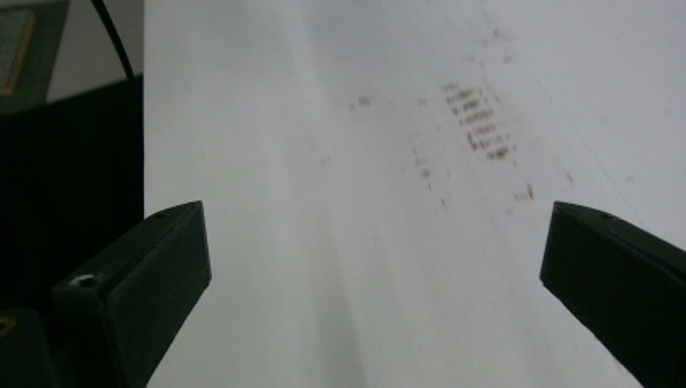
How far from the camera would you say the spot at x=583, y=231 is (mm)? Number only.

80

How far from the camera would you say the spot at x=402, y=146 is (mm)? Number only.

243

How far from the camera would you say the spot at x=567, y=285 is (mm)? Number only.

86

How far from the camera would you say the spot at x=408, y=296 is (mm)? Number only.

197

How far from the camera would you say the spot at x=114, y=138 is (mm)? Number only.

414

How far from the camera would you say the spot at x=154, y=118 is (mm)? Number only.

260

